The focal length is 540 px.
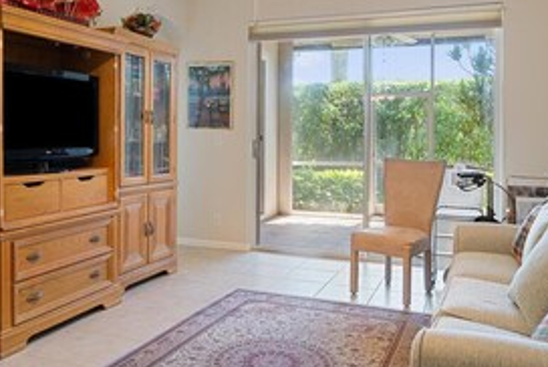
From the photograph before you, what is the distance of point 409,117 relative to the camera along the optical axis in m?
5.58

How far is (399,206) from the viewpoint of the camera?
164 inches

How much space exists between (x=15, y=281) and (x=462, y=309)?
2.35m

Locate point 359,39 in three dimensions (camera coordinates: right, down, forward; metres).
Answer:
(0.94, -1.61, 5.78)

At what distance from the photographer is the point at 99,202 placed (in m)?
3.74

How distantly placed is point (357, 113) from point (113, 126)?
324 centimetres

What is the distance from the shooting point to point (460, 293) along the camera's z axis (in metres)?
2.62

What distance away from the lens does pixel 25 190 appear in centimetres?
313

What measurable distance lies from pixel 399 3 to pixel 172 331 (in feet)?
11.2

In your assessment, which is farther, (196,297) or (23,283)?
(196,297)

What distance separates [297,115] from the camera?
22.3 feet

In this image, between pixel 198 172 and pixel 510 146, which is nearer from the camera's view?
pixel 510 146

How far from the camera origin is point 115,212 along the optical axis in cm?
389

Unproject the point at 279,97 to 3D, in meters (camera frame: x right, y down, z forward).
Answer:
(0.06, -1.16, 7.00)

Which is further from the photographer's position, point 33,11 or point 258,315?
point 258,315

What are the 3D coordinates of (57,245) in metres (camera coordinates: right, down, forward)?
(-1.34, 0.36, 3.37)

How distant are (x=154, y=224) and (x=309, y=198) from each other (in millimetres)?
3149

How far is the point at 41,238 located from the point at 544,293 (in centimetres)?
267

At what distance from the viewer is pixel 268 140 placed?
23.0ft

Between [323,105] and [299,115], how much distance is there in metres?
0.39

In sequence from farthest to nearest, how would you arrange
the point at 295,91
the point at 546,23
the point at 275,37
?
the point at 295,91 > the point at 275,37 > the point at 546,23

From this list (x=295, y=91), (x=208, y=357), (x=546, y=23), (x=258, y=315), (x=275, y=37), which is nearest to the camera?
(x=208, y=357)

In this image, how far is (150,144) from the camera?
14.2 feet
